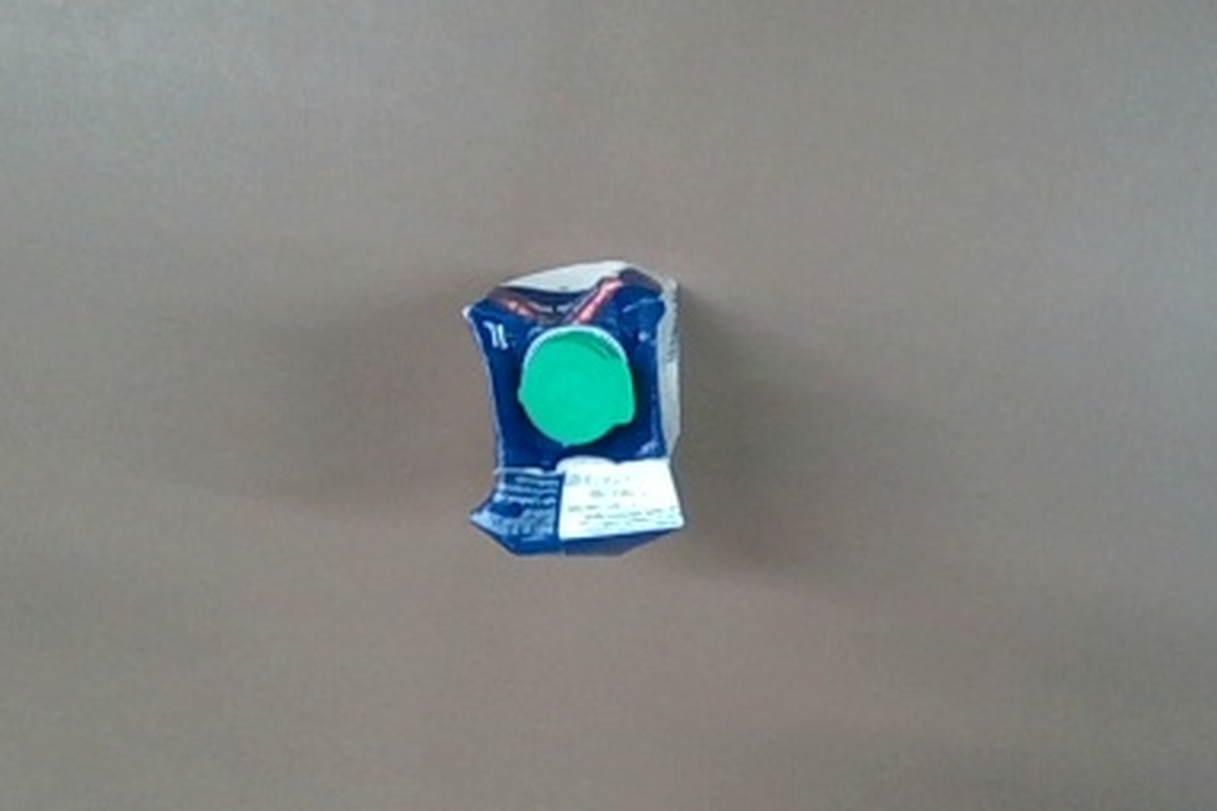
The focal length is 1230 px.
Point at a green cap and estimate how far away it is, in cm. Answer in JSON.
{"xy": [573, 373], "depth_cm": 35.3}
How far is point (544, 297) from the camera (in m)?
0.40
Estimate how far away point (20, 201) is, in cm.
54.7
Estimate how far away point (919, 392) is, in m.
0.55
